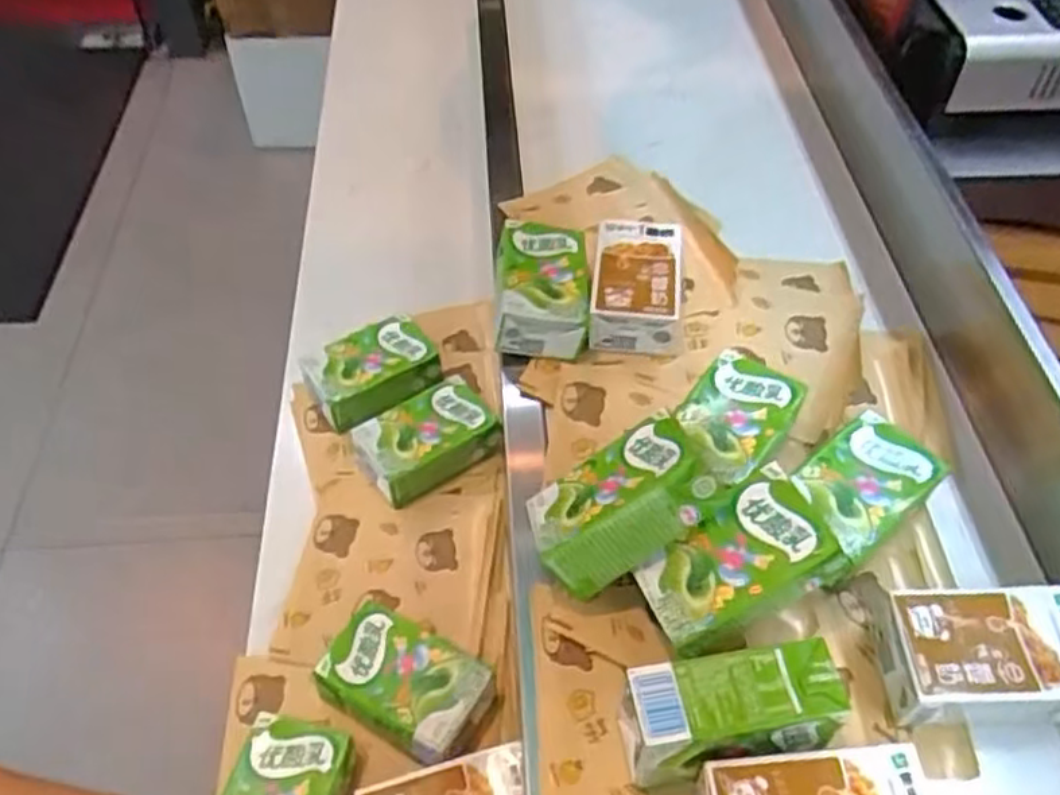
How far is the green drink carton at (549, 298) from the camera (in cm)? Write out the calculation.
Endpoints: (543, 224), (543, 359)
Physical size: about 10.3 cm
Size in the image = 359 - 224 = 135 px
Focal length: about 900 px
Distance from the camera = focal length * physical size / size in the image = 900 * 10.3 / 135 = 68.7 cm
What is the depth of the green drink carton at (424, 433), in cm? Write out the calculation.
Endpoints: (367, 473), (490, 404)
Physical size: about 11.8 cm
Size in the image = sqrt((490 - 367)^2 + (473 - 404)^2) = 141 px
Distance from the camera = focal length * physical size / size in the image = 900 * 11.8 / 141 = 75.3 cm
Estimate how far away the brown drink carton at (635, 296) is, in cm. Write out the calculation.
Endpoints: (635, 220), (635, 354)
Physical size: about 10.5 cm
Size in the image = 354 - 220 = 134 px
Distance from the camera = focal length * physical size / size in the image = 900 * 10.5 / 134 = 70.5 cm
